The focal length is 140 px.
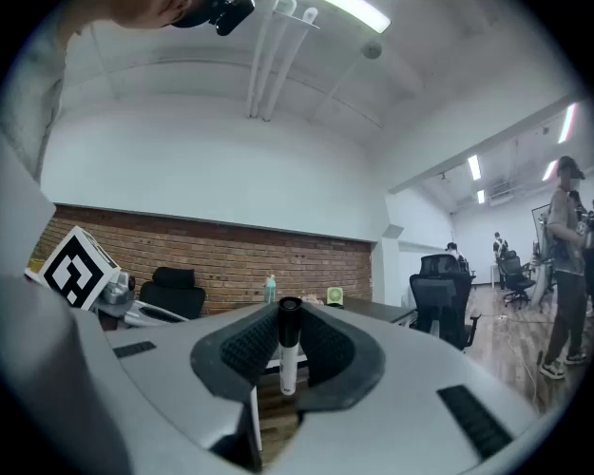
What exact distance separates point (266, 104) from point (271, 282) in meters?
1.961

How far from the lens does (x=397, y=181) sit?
163.0 centimetres

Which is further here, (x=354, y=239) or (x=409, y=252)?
(x=409, y=252)

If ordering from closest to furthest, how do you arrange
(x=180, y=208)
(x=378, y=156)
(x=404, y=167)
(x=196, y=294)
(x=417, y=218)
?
(x=196, y=294) < (x=180, y=208) < (x=404, y=167) < (x=378, y=156) < (x=417, y=218)

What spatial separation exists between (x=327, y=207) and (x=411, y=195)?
7.648 feet

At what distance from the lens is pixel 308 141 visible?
5.428 ft

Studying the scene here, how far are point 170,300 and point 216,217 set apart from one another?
733 mm

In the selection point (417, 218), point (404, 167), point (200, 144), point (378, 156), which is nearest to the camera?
point (200, 144)

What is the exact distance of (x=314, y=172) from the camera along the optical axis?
157.4 centimetres

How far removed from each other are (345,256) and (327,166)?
1.144m

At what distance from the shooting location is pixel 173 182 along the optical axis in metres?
0.970

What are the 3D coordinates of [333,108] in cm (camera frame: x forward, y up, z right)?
(157.3, 179.5, 51.7)

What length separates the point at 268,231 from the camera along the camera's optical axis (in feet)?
4.520

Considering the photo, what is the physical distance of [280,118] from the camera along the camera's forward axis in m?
1.567

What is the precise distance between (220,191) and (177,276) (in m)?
0.786

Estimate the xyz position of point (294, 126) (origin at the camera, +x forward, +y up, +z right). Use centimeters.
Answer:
(162.0, 146.7, -3.0)

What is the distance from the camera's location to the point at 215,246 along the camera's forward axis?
116.1 cm

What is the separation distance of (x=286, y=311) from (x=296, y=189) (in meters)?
1.443

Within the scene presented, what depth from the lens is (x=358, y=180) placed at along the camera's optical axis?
73.65 inches

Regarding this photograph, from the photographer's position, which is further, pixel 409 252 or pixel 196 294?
pixel 409 252

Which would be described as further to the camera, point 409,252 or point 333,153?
point 409,252

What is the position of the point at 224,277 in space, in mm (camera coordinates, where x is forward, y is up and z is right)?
(1146, -354, -626)

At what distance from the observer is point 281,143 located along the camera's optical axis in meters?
1.481
